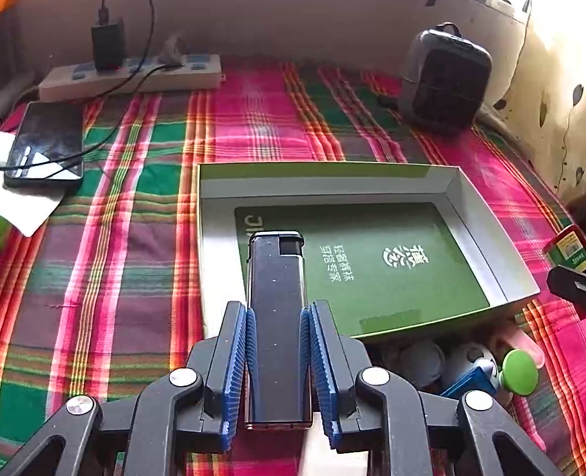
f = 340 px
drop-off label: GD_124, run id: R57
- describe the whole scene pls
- A gripper with blue-lined fingers is holding a dark lighter-like object upright in front of an open box with a green panel inside. The surface is covered in a bright plaid cloth, with a phone and a power strip at the back left and a dark boxy device at the back right. Some small items are clustered near the box's lower right corner.
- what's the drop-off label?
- The drop-off label is GD_124.
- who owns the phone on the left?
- The photo can't show who owns the phone.
- depth from camera for the plaid cloth near x=109, y=290
A rough figure will do.
- Roughly 8 inches.
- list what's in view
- A gripper, a dark lighter-like object, an open green and white box, a phone, a power strip with a black plug, cables, a dark boxy device, some small items and a plaid cloth.
